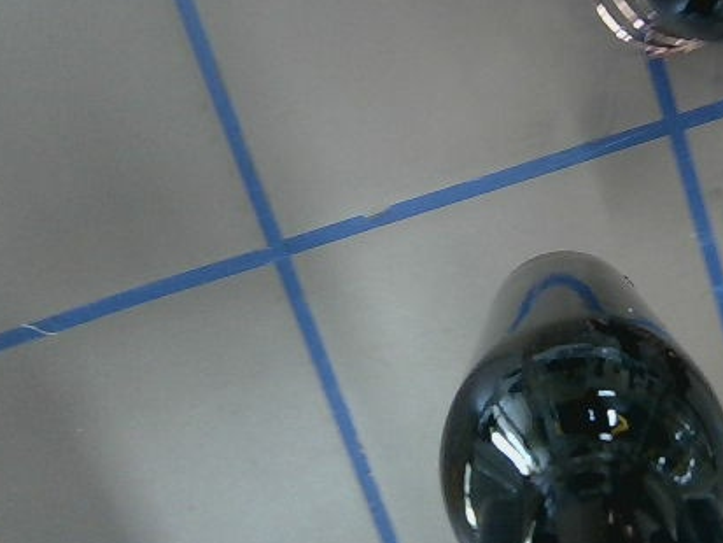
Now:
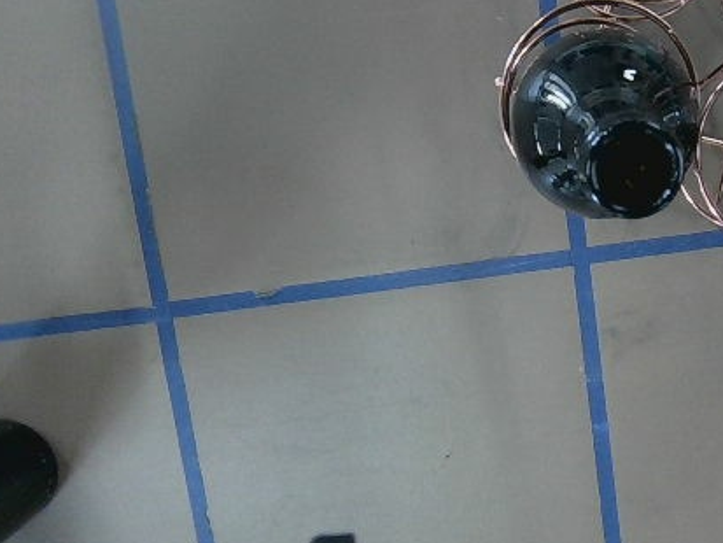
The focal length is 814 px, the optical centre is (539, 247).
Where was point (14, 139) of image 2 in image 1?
[103, 108]
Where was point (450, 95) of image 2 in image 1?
out of view
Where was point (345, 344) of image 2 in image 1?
[461, 251]
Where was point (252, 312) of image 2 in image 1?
[366, 237]
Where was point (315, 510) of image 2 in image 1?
hidden
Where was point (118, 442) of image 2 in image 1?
[258, 386]
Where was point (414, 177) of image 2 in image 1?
[499, 74]
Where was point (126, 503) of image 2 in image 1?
[277, 444]
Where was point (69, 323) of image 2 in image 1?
[190, 279]
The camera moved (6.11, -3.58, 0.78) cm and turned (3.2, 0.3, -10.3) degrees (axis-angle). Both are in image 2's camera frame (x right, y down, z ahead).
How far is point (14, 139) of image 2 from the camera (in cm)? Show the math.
Match in image 1: (103, 108)
Lens distortion: small
Without the rotation = (103, 108) rotated by (-3.2, -0.3, 10.3) degrees = (130, 79)
Parallax in x = 130 − 14 = 116 px
Pixels from centre = 130 − 539 = -409 px
Depth = (focal length × move right − pixels from centre × move ahead) ÷ parallax = (814 × 6.11 − (-409) × 0.78) ÷ 116 = (4973.54 − (-319.02)) ÷ 116 = 5292.56 ÷ 116 = 45.6 cm
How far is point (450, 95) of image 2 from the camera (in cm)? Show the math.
Match in image 1: out of view, so can't triangulate
Depth ≈ 45.3 cm
